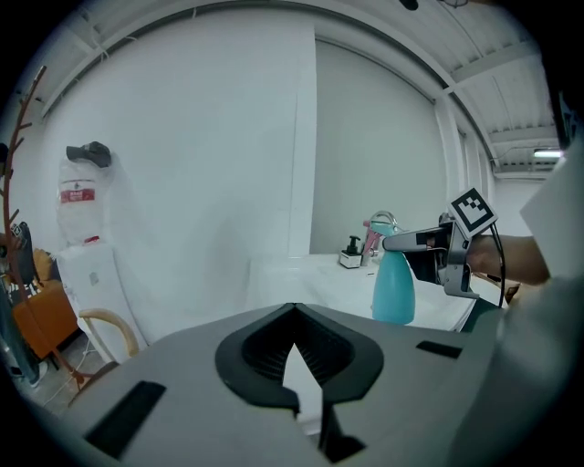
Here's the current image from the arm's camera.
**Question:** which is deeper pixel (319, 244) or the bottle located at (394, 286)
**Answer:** pixel (319, 244)

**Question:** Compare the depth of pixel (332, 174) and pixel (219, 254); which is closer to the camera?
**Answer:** pixel (219, 254)

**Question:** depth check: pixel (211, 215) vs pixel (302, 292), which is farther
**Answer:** pixel (211, 215)

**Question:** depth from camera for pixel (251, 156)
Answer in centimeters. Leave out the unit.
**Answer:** 49.3

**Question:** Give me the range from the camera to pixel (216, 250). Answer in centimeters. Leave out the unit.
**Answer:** 52.6

